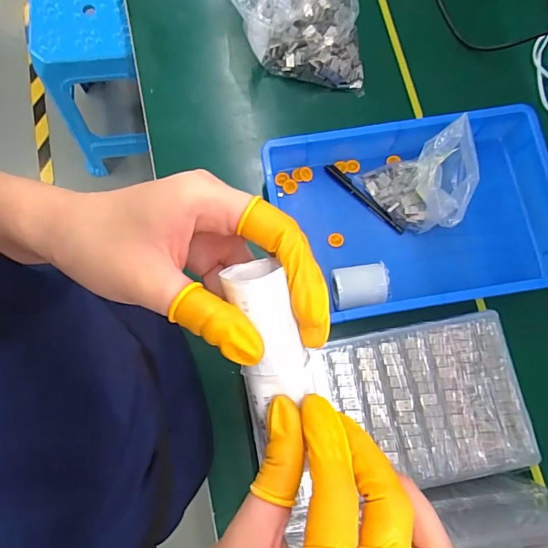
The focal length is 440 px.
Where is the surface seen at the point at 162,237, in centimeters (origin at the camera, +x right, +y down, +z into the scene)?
(-4.7, -1.5, 18.3)

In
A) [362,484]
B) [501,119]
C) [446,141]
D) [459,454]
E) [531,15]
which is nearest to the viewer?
[362,484]

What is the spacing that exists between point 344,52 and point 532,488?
58.9cm

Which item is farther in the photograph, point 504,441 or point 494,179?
point 494,179

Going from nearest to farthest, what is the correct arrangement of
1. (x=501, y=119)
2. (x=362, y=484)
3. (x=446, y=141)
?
(x=362, y=484), (x=446, y=141), (x=501, y=119)

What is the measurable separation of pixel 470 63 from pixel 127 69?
73.6 cm

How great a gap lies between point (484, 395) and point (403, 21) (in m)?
0.612

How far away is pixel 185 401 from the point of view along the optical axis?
1.550 feet

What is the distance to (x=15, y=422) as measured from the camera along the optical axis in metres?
0.215

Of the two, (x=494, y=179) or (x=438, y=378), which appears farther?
(x=494, y=179)

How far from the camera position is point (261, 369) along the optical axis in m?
0.190

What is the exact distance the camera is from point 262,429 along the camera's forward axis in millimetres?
206

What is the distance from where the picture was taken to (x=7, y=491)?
202 millimetres

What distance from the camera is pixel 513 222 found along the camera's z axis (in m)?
0.605

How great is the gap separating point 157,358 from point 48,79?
38.38 inches

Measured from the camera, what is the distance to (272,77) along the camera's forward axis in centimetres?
65.9

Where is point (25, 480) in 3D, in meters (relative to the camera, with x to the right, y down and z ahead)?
(-0.122, 0.101, 0.214)

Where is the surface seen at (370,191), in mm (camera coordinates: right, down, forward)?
(133, -114, 599)

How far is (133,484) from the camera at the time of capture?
324mm

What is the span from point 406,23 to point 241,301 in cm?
73.7

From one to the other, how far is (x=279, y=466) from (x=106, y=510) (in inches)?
6.89

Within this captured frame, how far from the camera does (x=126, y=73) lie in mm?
1012

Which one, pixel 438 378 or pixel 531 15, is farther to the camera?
pixel 531 15
